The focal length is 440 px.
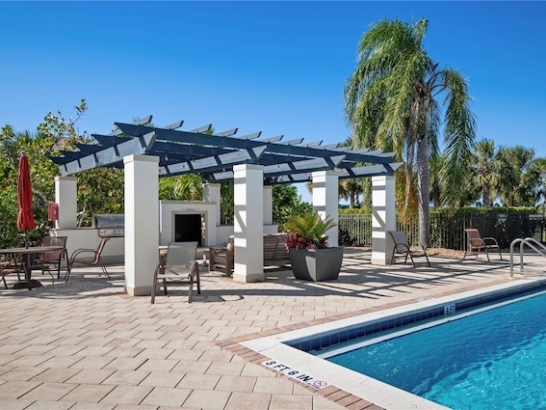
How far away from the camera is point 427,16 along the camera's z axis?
15492 mm

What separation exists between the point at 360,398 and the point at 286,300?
3.89 metres

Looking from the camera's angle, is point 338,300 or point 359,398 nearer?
point 359,398

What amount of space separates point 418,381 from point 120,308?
14.0 ft

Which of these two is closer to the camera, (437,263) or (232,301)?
(232,301)

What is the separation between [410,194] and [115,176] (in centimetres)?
1083

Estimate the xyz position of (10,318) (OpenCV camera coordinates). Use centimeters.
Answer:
(-353, 153, 584)

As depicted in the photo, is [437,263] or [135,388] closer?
[135,388]

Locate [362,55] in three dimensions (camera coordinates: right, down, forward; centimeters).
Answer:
(323, -540, 1600)

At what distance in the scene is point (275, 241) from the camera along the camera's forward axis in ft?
33.0

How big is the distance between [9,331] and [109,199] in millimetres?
10967

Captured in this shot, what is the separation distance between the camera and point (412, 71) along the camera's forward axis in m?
14.2

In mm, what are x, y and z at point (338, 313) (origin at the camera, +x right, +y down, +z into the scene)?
(908, 1498, 6138)

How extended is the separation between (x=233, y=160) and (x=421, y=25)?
940cm

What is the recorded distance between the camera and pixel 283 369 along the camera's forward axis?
3887 millimetres

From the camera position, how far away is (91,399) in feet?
10.7

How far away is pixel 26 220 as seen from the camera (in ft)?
29.3

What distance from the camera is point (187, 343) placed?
15.4 feet

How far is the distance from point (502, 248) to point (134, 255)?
15.4 m

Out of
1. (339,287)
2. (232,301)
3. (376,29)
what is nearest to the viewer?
(232,301)

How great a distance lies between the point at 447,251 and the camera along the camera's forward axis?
50.2ft

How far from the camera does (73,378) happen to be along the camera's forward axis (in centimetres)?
368

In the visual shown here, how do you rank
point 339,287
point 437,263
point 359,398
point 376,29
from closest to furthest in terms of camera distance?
point 359,398
point 339,287
point 437,263
point 376,29
